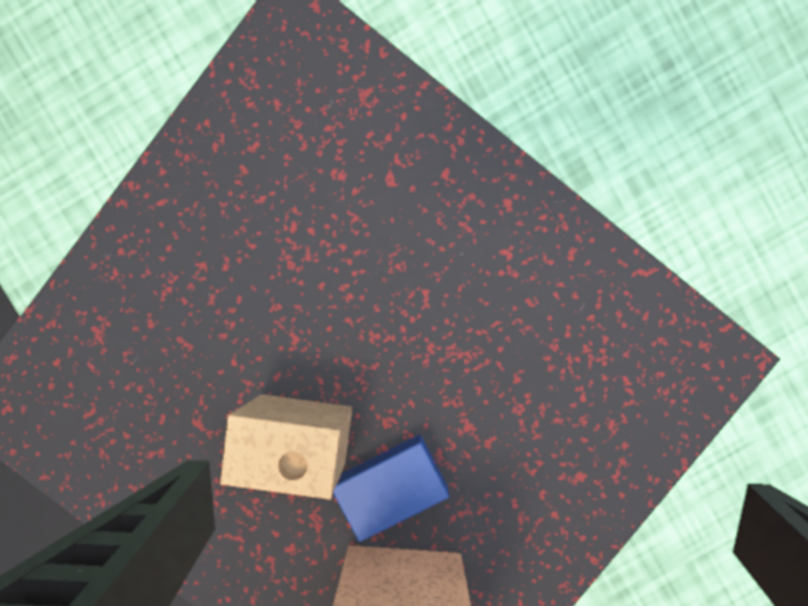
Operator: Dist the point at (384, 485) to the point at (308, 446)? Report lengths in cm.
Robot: Approx. 6.7 cm.
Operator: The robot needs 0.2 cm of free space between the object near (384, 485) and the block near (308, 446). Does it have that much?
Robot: Yes.
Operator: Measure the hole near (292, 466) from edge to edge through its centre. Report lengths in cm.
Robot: Approx. 1.6 cm.
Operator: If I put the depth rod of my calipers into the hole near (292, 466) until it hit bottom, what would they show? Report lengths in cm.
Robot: Approx. 1.0 cm.
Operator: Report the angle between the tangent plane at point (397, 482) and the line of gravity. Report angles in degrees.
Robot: Approx. 90 degrees.
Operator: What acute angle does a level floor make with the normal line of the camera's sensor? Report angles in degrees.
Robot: Approx. 89 degrees.
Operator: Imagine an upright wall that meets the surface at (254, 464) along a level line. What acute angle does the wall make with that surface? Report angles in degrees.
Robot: Approx. 90 degrees.
